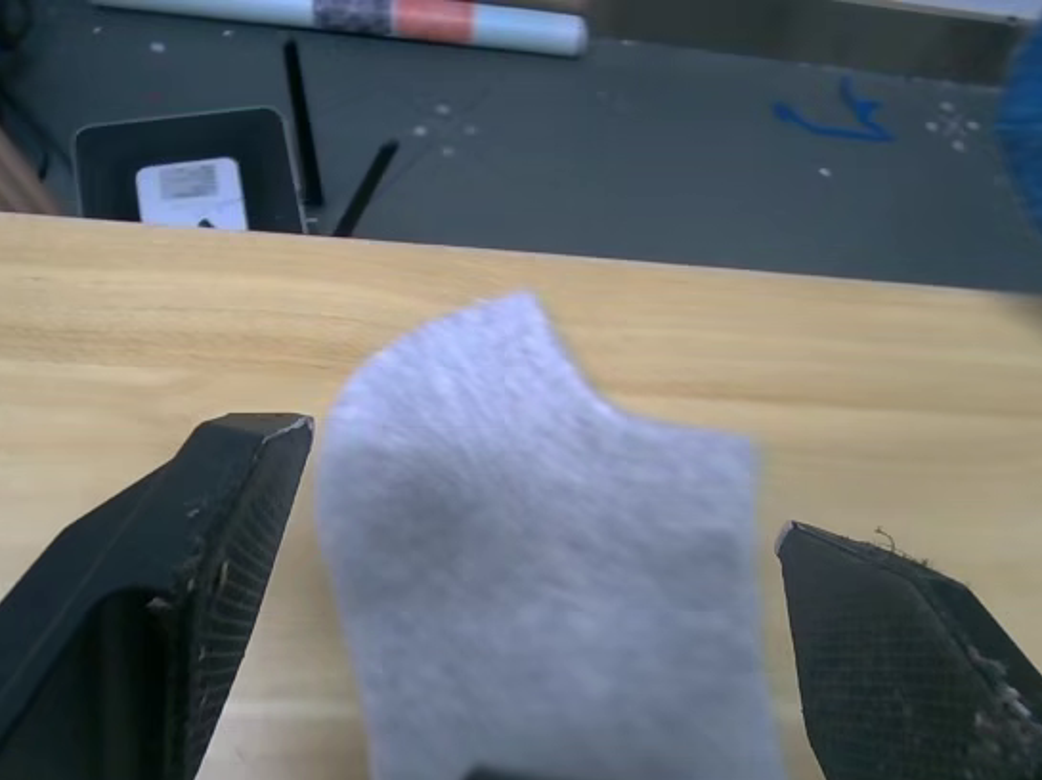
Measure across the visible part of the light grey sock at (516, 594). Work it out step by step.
True span ~ 8.2 cm
Edge pixels: (342, 623), (752, 557)
Apparent span = sqrt((752 - 342)**2 + (623 - 557)**2) = 415 px
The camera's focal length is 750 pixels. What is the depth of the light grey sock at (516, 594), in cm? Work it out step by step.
Distance = focal length * true span / apparent span = 750 * 8.2 / 415 = 14.8 cm
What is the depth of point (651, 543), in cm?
14.7
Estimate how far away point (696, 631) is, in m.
0.144
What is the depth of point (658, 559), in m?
0.146
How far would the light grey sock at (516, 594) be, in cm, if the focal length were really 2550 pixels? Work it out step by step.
Distance = focal length * true span / apparent span = 2550 * 8.2 / 415 = 50.4 cm
